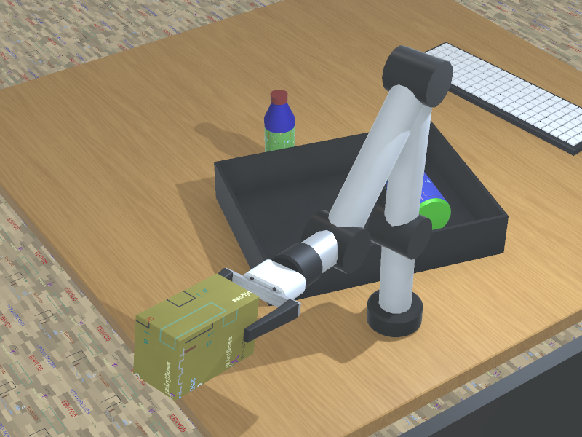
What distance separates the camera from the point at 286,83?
231.8 centimetres

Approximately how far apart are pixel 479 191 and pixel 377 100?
1.389 feet

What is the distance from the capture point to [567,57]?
375.5cm

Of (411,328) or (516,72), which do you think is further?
(516,72)

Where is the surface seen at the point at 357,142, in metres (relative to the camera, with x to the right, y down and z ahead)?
(0.116, -0.133, 2.031)

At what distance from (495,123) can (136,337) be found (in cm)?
111.1

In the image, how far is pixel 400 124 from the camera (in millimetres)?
1501

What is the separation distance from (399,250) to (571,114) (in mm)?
715

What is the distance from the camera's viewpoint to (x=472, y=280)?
5.994ft

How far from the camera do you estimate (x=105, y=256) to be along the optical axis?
1.882 metres

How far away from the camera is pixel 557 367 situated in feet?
4.629

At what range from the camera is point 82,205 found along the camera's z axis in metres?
1.992

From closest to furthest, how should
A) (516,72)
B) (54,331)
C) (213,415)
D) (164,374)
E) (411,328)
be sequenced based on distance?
(164,374), (213,415), (411,328), (516,72), (54,331)

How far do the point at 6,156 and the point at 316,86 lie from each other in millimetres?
619

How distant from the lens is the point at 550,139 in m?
2.130

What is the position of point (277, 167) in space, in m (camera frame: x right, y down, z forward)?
(-0.023, -0.089, 2.006)

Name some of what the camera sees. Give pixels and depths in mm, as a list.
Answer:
- box [193,336]: 1256 mm

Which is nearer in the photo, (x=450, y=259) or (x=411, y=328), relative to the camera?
(x=411, y=328)
